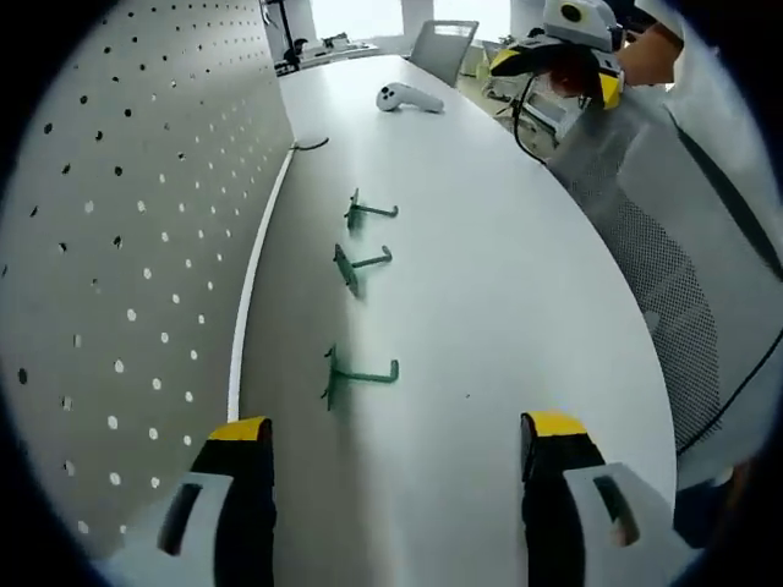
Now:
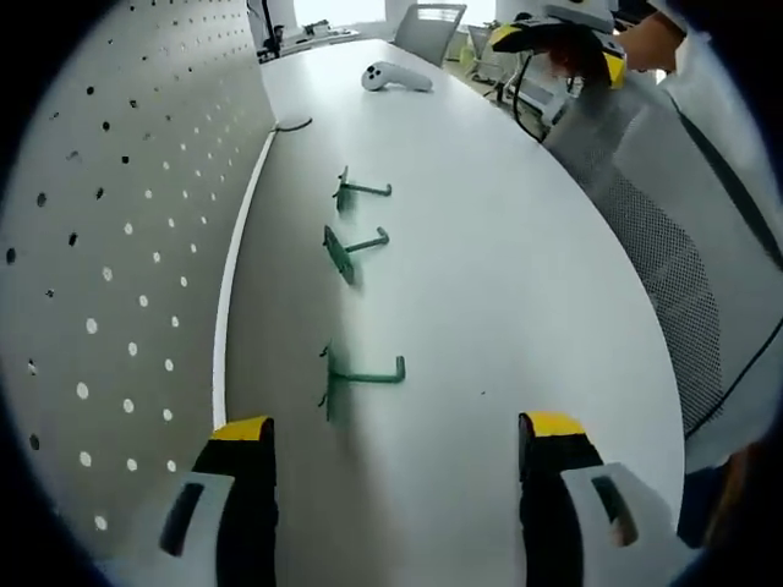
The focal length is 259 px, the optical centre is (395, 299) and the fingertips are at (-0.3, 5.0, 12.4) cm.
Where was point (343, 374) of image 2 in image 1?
[343, 373]
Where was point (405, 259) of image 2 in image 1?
[406, 275]
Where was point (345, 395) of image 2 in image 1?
[345, 392]
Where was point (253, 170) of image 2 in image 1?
[273, 188]
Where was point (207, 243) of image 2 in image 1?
[230, 255]
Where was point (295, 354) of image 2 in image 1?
[304, 356]
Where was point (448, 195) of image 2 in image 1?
[450, 215]
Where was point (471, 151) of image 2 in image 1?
[476, 173]
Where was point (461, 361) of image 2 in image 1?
[452, 366]
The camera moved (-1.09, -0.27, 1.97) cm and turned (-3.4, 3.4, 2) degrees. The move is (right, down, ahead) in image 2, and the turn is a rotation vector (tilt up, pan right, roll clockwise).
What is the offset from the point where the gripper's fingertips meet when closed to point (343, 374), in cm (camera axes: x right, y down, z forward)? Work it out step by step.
Match in image 1: (343, 373)
Lens distortion: small
Corrected for the turn = (343, 373) rotated by (3.4, -3.4, -2) degrees = (330, 360)
Disparity in y = 360 - 374 = -14 px
Pixels from centre = 360 - 299 = 61 px
Depth = (focal length × move down - pixels from centre × move ahead) / disparity = (259 × (-0.27) - 61 × 1.97) / (-14) = (-69.93 - 120.17) / (-14) = -190.1 / (-14) = 13.6 cm
Right of the camera ≈ -2.8 cm
Down from the camera ≈ 4.2 cm
Offset = (right, down, depth) - fingertips = (-2.8, 4.2, 13.6) - (-0.3, 5.0, 12.4) = (-2.5, -0.8, 1.2) cm
Between the fingers? maybe
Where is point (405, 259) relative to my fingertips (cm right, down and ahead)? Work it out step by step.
Match in image 1: (406, 275)
Lens distortion: small
Corrected for the turn = (406, 275) rotated by (3.4, -3.4, -2) degrees = (390, 259)
Disparity in x = 390 - 405 = -15 px
Pixels from centre = 390 - 395 = -5 px
Depth = (focal length × move right - pixels from centre × move ahead) / disparity = (259 × (-1.09) - (-5) × 1.97) / (-15) = (-282.31 - (-9.85)) / (-15) = -272.46 / (-15) = 18.2 cm
Right of the camera = (x - centre x) × depth / focal length = (405 - 395) × 18.2 / 259 = 0.7 cm
Down from the camera = (y - centre y) × depth / focal length = (259 - 299) × 18.2 / 259 = -2.8 cm
Offset = (right, down, depth) - fingertips = (0.7, -2.8, 18.2) - (-0.3, 5.0, 12.4) = (1.0, -7.8, 5.8) cm
Between the fingers? no
